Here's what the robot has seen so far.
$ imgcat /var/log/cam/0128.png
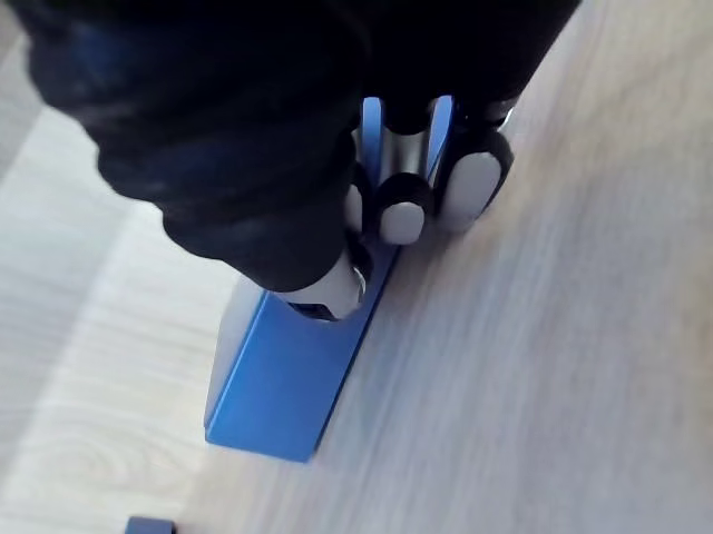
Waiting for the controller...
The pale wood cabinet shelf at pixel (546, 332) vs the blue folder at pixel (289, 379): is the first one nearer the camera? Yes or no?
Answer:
Yes.
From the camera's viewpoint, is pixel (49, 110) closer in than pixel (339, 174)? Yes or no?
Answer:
No.
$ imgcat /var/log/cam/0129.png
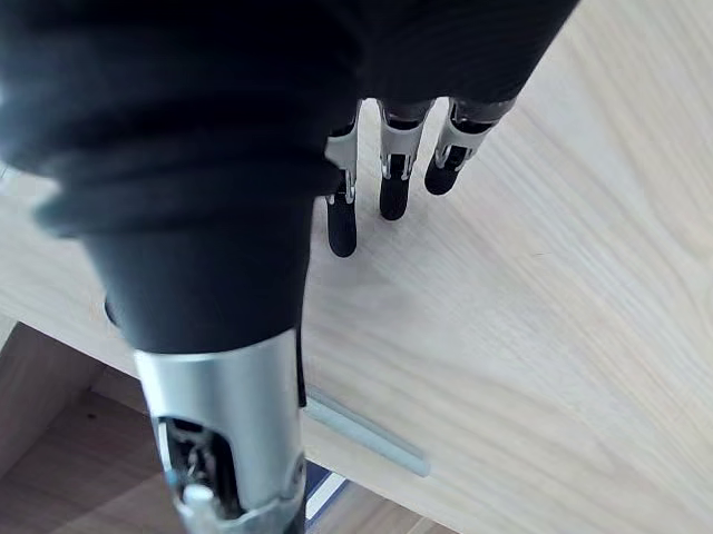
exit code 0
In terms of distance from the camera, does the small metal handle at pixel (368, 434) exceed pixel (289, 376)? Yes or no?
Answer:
Yes.
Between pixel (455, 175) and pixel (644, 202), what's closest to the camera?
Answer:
pixel (455, 175)
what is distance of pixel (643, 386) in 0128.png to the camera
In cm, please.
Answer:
6.2
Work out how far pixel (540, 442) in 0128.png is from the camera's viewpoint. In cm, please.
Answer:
7.4
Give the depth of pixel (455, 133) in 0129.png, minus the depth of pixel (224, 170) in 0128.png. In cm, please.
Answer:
6.3
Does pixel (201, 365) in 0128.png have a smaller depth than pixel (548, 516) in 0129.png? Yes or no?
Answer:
No.
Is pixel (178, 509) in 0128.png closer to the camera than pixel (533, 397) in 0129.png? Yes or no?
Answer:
No.
